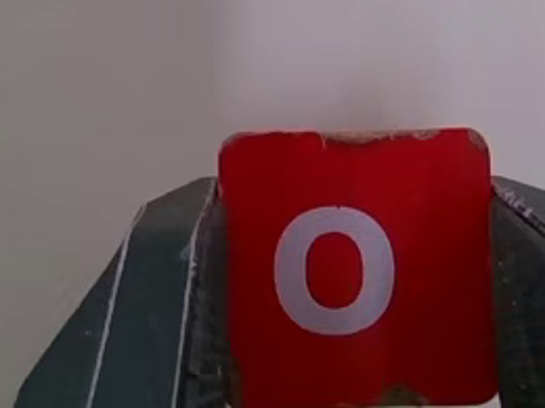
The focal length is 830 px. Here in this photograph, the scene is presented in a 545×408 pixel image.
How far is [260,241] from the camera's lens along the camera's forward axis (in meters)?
0.096

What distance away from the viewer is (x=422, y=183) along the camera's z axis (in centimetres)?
9.5

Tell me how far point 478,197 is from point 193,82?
45 mm

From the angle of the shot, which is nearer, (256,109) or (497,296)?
(497,296)

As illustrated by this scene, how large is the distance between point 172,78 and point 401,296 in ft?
0.152

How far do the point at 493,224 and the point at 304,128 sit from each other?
3.4 cm

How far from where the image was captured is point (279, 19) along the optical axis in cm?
11.9

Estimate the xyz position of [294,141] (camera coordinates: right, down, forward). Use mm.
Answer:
(3, -7, 96)

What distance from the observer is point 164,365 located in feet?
0.218

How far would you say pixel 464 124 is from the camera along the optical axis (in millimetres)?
117

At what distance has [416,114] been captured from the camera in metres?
0.117

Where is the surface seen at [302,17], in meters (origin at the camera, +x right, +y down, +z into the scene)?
(0.004, -0.027, 0.119)

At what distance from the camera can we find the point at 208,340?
0.075 meters

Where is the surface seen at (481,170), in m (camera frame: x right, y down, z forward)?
(0.024, -0.004, 0.094)

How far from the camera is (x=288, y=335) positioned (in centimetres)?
9.6

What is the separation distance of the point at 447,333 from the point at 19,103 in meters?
0.066

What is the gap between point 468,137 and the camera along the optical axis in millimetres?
94
